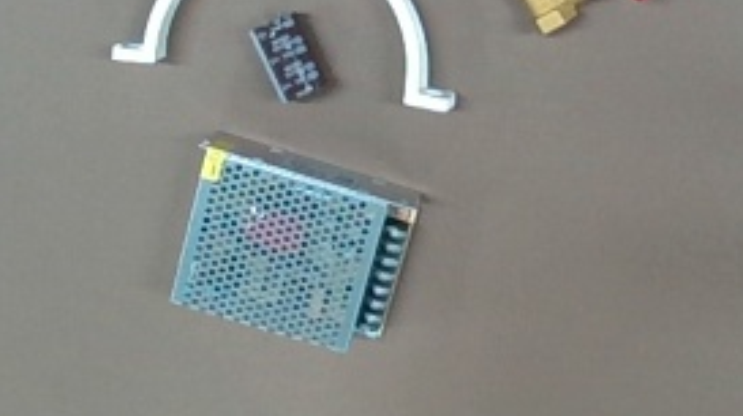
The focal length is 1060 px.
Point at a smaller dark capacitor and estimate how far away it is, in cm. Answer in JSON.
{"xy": [295, 72], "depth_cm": 60.4}
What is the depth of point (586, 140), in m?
0.63
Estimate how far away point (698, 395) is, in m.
0.66
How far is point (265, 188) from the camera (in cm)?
60.6
